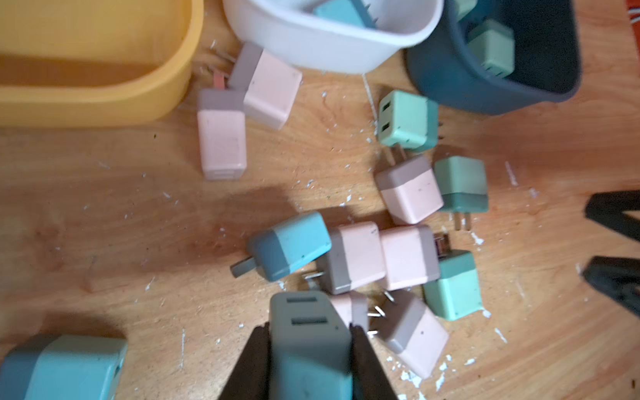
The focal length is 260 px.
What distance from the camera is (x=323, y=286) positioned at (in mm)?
191

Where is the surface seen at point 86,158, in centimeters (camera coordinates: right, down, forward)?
(-14.5, -2.4, 15.1)

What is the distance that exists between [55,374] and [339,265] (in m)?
0.16

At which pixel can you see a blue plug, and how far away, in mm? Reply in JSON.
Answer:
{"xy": [307, 373], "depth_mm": 73}

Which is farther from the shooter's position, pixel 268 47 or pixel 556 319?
pixel 556 319

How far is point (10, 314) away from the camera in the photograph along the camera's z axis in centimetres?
13.1

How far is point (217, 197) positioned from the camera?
0.18 meters

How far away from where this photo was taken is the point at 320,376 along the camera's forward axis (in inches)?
2.89

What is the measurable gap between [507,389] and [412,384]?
11.1 cm

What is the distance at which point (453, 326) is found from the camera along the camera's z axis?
245mm

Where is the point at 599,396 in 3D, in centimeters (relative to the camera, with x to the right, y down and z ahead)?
(30.8, 20.4, 31.2)

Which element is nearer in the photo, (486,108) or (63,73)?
(63,73)

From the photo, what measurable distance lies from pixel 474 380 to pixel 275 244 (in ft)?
0.76

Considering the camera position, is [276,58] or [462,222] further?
[462,222]

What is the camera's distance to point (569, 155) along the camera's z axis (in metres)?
0.35

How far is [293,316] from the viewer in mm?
86

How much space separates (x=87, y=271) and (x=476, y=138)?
34.9 cm

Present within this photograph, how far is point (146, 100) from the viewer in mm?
121
